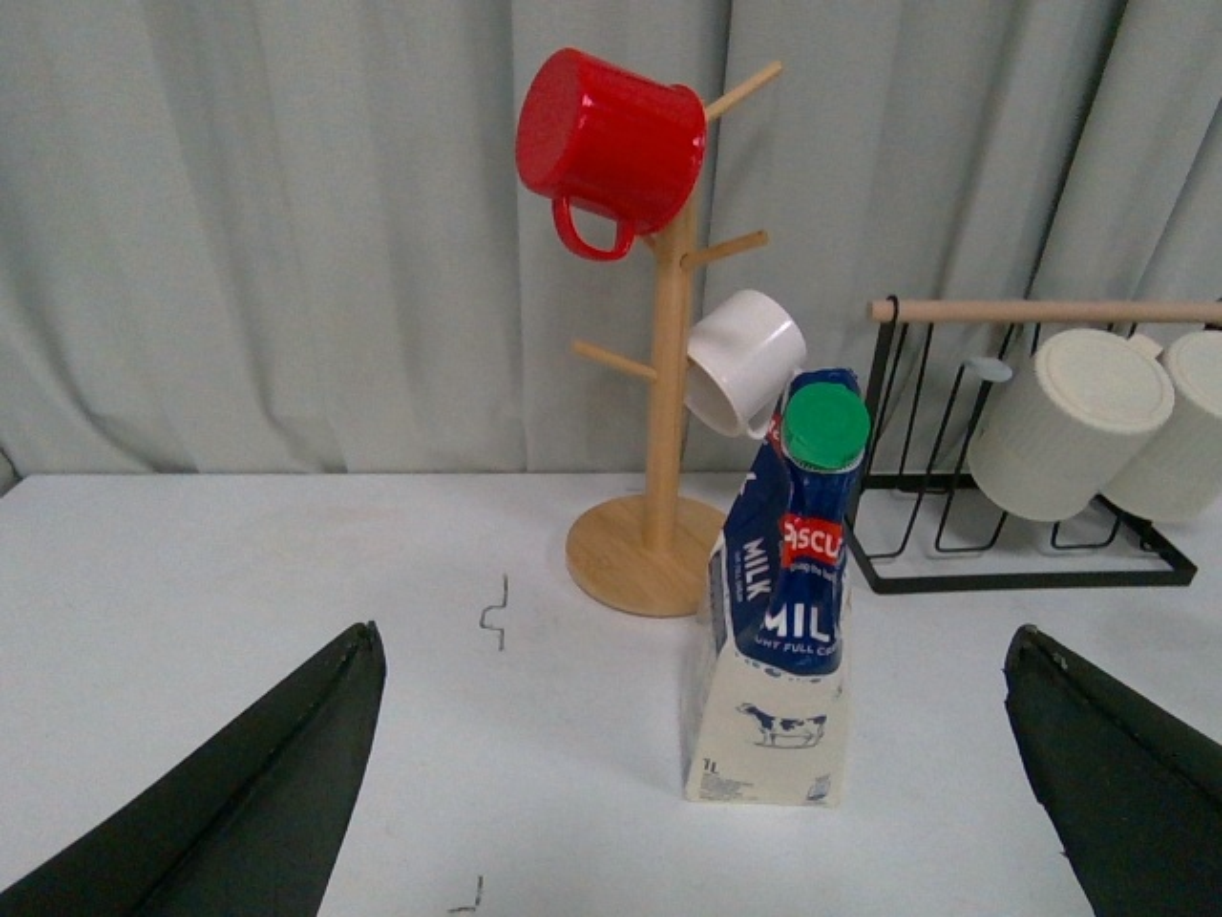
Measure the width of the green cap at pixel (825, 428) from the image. about 3.0 centimetres
